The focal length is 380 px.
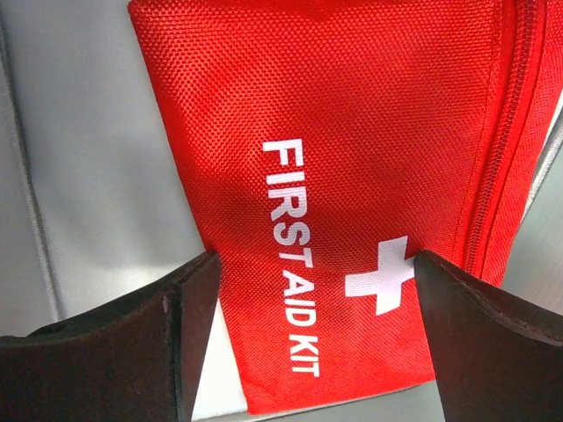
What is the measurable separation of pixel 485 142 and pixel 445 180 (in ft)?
0.065

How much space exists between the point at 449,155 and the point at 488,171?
2.1cm

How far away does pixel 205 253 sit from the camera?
0.462ft

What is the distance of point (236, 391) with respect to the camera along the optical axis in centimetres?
21.1

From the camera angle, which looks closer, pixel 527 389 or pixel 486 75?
pixel 527 389

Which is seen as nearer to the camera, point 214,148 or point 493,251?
point 214,148

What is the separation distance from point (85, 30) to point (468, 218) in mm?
148

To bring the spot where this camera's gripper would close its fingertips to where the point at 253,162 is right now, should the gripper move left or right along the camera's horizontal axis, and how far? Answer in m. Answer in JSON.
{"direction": "left", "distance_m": 0.023}

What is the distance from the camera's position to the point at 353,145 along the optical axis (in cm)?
12.8

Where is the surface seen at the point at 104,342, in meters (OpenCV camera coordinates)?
(-0.032, 0.024, 0.073)

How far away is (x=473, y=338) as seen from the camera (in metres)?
0.088

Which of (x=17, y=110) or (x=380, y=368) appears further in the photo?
(x=380, y=368)

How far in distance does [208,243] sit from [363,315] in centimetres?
7.5

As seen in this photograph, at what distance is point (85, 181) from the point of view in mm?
134

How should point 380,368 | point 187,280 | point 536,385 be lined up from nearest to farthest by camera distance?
point 536,385
point 187,280
point 380,368

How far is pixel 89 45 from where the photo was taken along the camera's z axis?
11.4cm

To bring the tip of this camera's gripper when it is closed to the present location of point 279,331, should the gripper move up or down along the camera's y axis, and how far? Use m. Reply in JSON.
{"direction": "down", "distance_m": 0.036}

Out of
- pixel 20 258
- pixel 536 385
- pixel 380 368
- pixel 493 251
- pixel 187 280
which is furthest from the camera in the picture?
pixel 380 368

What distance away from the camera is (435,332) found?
118mm

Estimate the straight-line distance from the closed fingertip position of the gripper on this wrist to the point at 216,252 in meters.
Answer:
0.038

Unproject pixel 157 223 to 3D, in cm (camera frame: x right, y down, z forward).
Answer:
(-4.6, 0.5, 14.7)

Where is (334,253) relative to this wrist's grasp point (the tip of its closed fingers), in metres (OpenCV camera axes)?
(0.007, -0.001, 0.001)

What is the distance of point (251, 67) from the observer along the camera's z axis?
11.4 cm

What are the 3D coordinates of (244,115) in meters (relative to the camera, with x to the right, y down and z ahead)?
(-0.011, -0.030, 0.121)

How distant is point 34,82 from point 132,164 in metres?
0.034

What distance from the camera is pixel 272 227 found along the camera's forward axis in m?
0.142

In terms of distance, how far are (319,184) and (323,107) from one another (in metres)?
0.027
